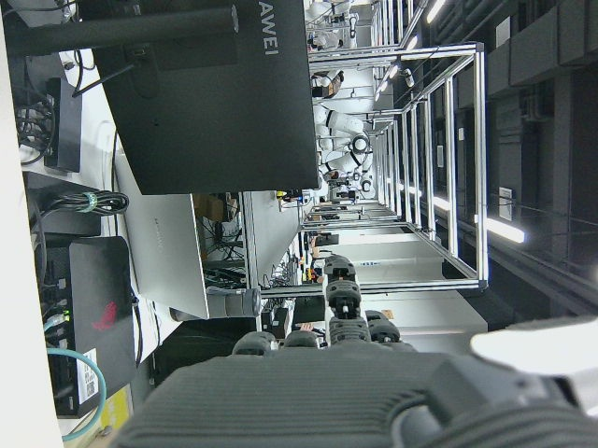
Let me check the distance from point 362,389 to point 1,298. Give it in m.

About 0.512 m apart.

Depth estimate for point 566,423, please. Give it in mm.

66 mm, roughly.

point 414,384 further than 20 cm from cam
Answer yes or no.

No

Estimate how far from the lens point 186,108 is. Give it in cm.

It's roughly 66.3 cm from the lens.

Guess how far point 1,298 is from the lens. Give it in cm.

46.9 cm or so.

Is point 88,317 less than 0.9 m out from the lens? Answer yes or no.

Yes

